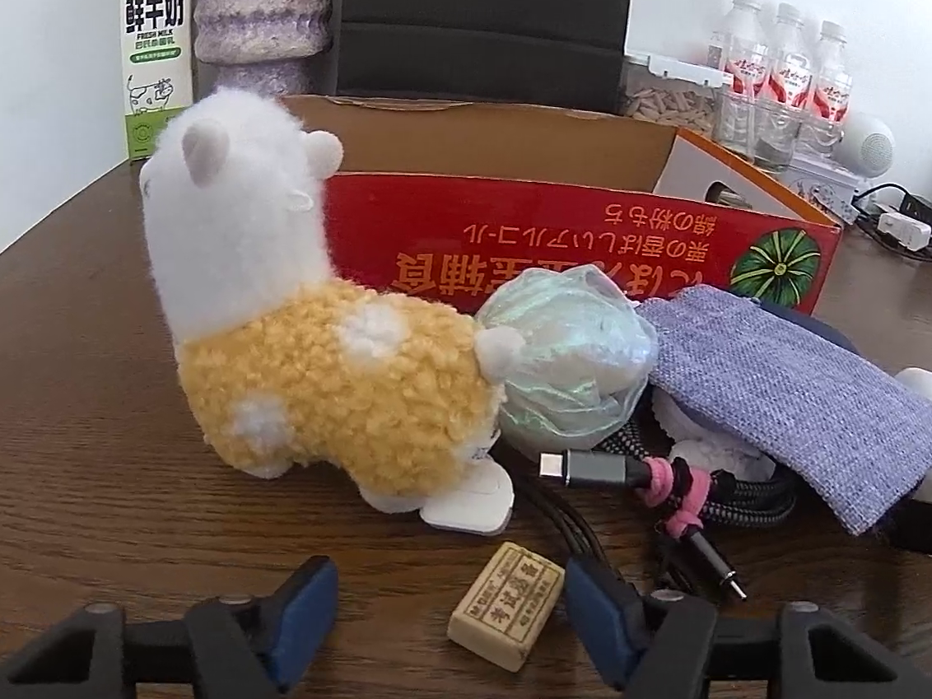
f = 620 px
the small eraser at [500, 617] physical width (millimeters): 21
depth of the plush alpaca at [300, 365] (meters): 0.16
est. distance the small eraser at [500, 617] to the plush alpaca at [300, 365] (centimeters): 8
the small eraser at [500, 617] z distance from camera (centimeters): 15
